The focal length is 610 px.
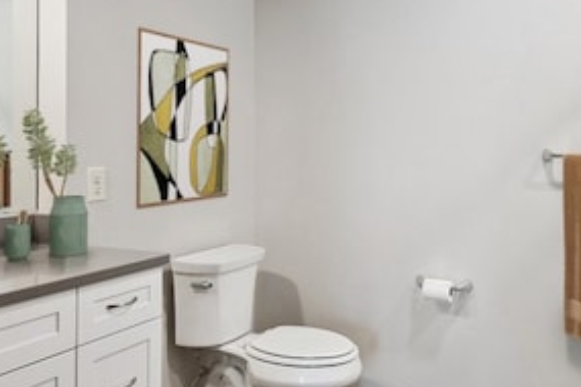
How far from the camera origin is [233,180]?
2960 millimetres

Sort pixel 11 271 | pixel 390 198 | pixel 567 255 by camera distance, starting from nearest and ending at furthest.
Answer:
pixel 11 271 < pixel 567 255 < pixel 390 198

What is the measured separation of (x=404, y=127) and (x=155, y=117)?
105cm

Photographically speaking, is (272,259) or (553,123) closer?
(553,123)

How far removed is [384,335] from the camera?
9.15 feet

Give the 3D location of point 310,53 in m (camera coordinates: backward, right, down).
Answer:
(-2.89, 0.11, -0.68)

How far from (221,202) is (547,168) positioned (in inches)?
57.6

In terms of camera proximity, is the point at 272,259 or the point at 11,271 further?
the point at 272,259

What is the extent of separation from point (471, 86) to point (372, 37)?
20.8 inches

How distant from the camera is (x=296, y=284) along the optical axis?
301 centimetres

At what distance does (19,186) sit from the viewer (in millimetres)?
2204

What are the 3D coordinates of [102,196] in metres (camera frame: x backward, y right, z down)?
(-2.30, -0.65, 0.00)

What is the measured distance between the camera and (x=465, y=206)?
2.55 meters

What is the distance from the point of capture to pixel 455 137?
254 centimetres

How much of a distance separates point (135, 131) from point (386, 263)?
3.99 ft

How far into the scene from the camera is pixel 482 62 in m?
2.45

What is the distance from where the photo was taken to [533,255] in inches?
94.9

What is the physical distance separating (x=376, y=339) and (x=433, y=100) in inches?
44.0

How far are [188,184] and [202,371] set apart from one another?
0.83 metres

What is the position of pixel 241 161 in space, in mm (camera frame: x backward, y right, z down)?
(-3013, -219, -162)

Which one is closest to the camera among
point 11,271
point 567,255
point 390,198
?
point 11,271

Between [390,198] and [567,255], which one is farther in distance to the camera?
[390,198]

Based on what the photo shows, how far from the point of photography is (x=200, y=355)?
9.16 ft
